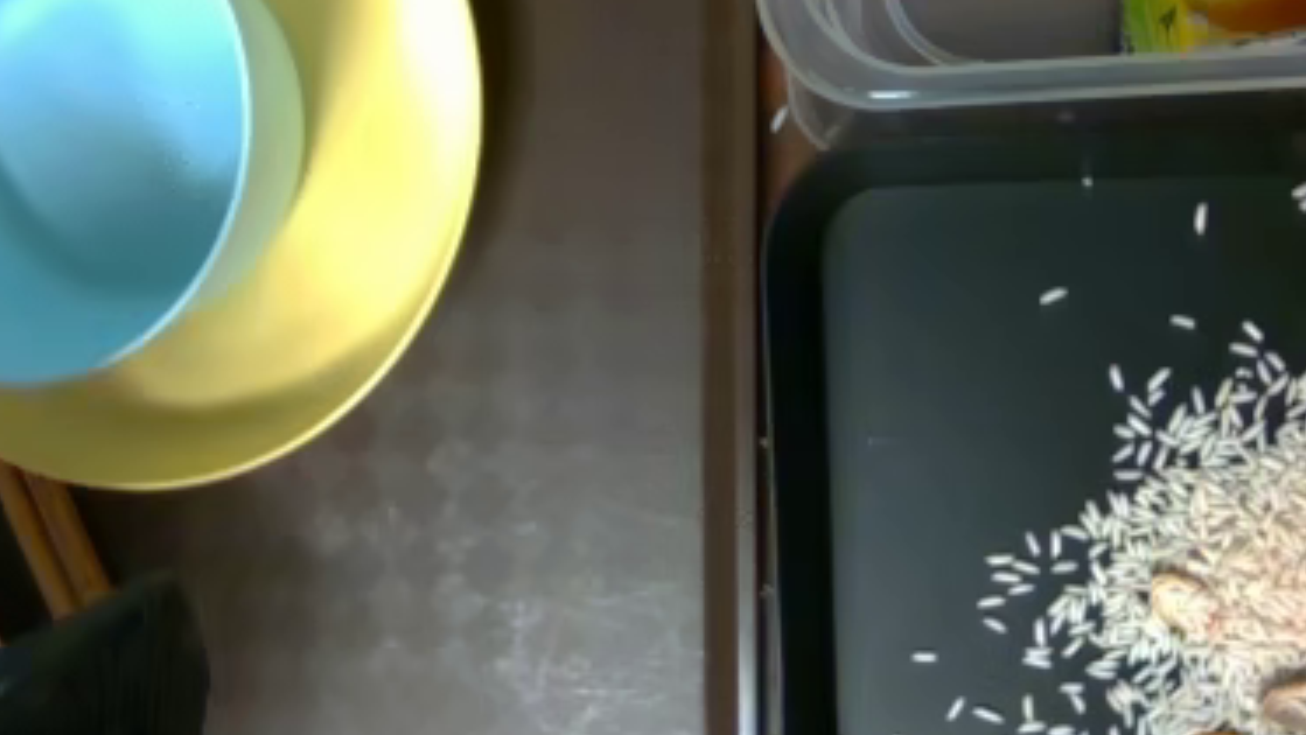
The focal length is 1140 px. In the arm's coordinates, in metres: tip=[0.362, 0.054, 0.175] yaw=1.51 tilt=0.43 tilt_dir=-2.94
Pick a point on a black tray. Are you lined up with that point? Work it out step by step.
Black tray: at (943, 407)
Where the gripper would land: (843, 397)
Gap right in the image ≈ 0.024 m
Gap up in the image ≈ -0.003 m
Image right, in the arm's axes = (cos(yaw), sin(yaw)) = (cos(1.51), sin(1.51)) = (0.061, 0.998)
Image up, in the arm's axes = (-sin(yaw), cos(yaw)) = (-0.998, 0.061)
Move = gap right × image right + gap up × image up = 0.024 × (0.061, 0.998) + (-0.003) × (-0.998, 0.061) = (0.004, 0.024) m
Goal = tip + move = (0.362, 0.054) + (0.004, 0.024) = (0.366, 0.078) m
Length of the move = √(0.004² + 0.024²) = 0.024 m
Lined up (within 0.02 m)? 0.024 ≥ 0.02, so no
